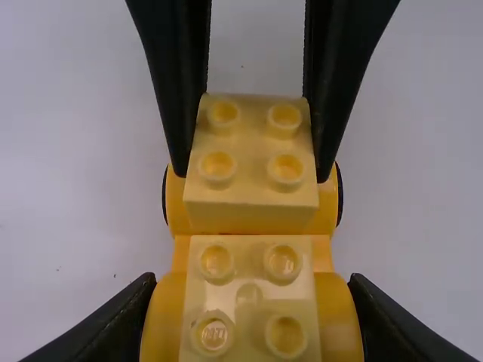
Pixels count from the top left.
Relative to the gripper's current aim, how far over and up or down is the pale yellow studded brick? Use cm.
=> left: 0.0 cm; up: 1.9 cm
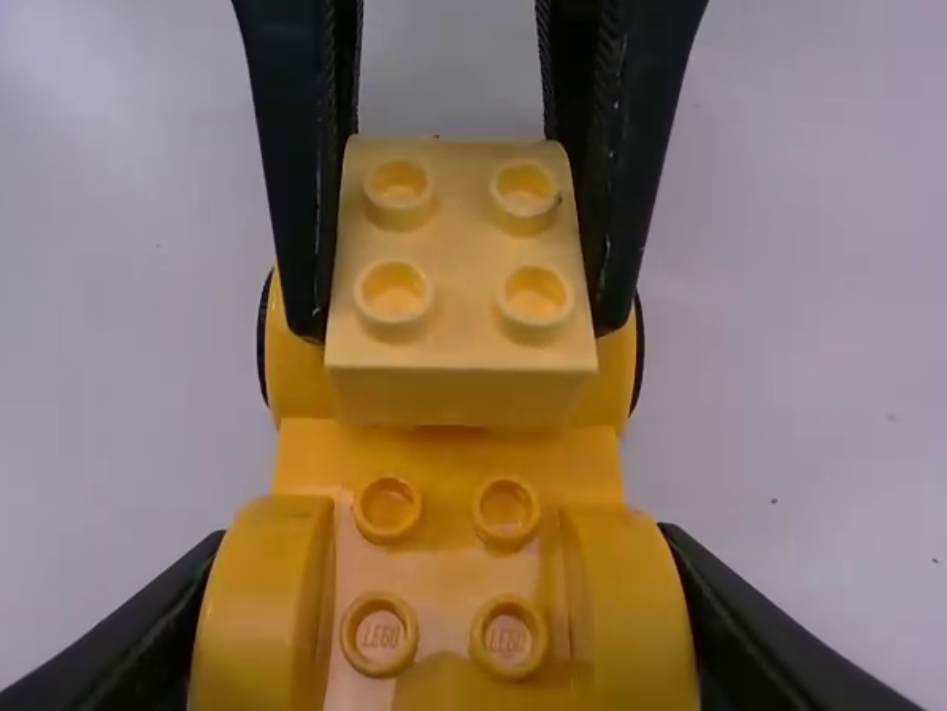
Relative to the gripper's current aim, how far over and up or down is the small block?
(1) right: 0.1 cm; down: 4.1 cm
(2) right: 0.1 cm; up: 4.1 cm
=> 2
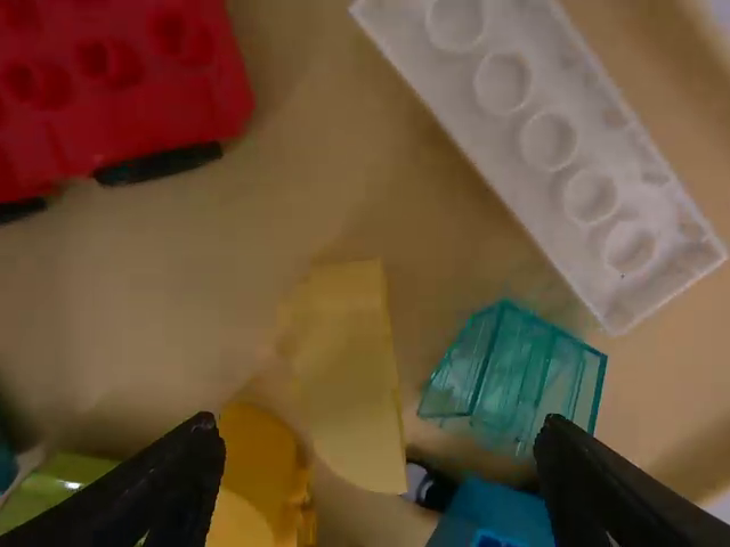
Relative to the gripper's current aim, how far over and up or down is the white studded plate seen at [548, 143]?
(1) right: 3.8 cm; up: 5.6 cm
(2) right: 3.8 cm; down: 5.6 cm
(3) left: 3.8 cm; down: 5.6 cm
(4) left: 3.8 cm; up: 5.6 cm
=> 1
